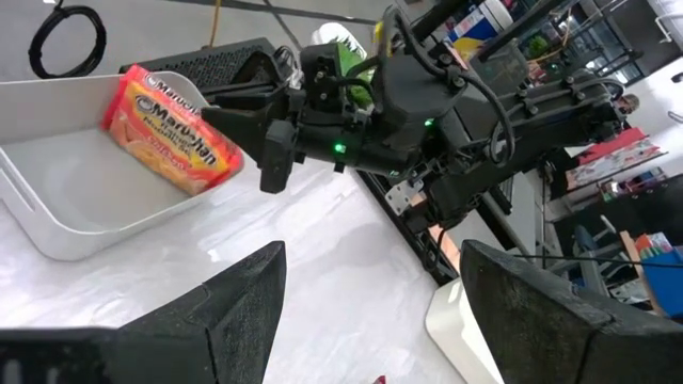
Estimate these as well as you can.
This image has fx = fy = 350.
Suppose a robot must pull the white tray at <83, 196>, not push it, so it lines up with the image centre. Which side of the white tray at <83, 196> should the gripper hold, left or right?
right
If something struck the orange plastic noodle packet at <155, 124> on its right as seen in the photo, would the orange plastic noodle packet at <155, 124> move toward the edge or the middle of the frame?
the edge
